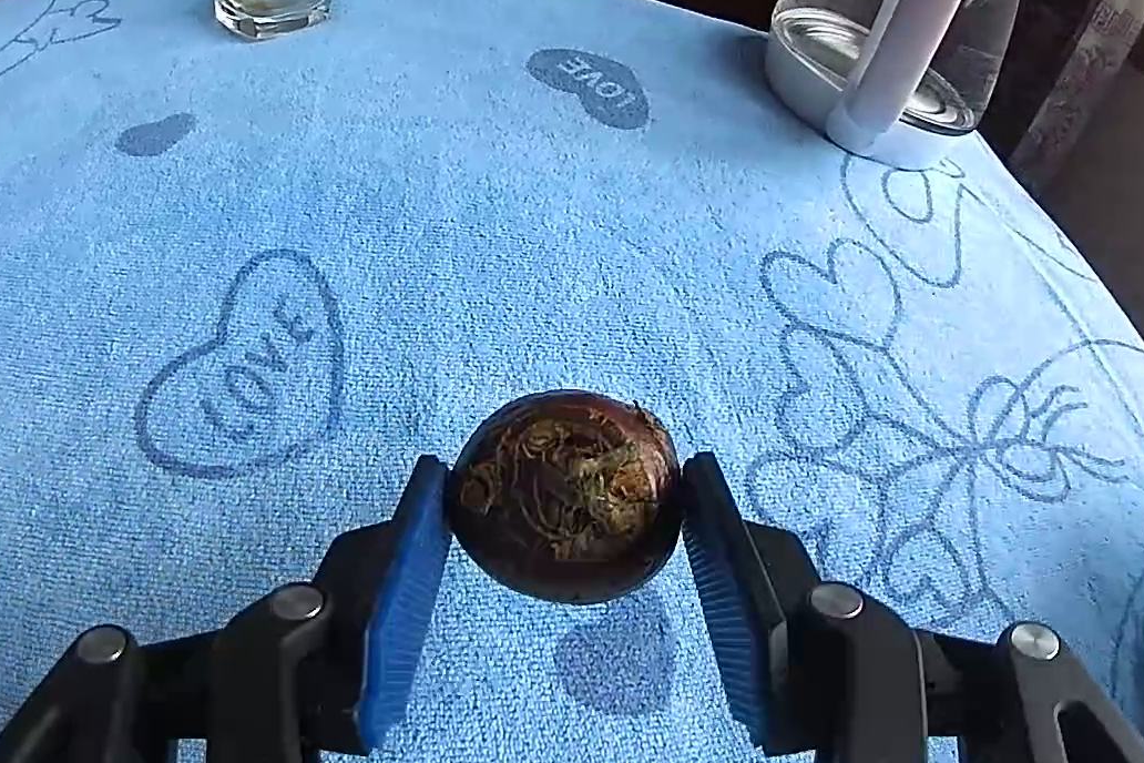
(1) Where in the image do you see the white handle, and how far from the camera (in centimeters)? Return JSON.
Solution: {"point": [907, 21], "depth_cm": 27.8}
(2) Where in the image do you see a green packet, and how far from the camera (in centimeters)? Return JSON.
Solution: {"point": null, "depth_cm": null}
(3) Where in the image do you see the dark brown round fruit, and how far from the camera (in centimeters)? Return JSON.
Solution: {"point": [569, 509], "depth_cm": 10.6}
